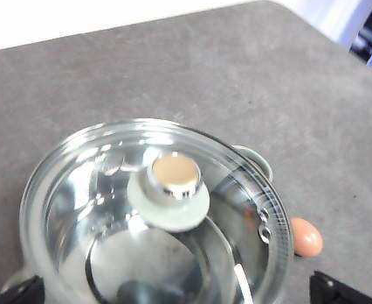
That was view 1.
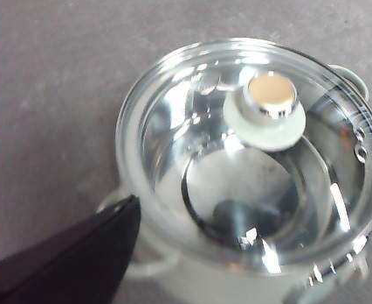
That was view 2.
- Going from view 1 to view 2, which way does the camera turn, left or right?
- Left.
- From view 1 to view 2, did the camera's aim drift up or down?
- Down.
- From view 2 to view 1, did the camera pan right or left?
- Right.
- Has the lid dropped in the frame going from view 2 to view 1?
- Yes.
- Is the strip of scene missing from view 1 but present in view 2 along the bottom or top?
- Bottom.
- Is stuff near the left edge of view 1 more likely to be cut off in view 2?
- No.
